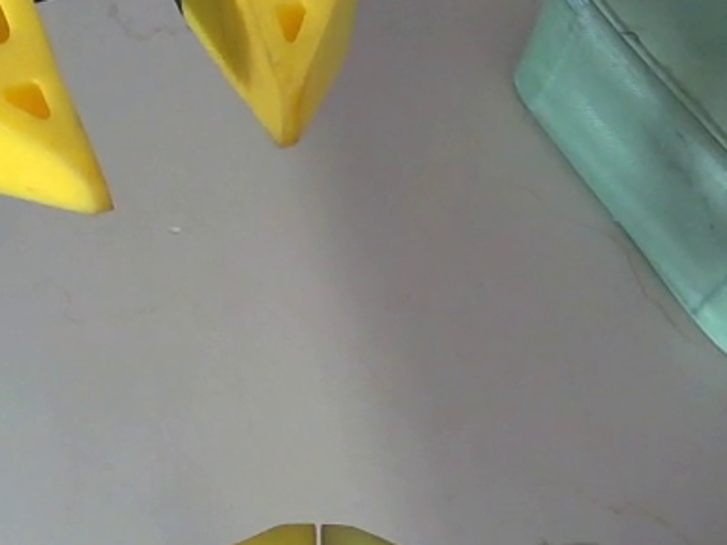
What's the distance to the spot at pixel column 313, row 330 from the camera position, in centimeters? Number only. 37.6
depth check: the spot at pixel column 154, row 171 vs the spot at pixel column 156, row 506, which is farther spot at pixel column 154, row 171
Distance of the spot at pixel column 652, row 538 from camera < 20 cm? No
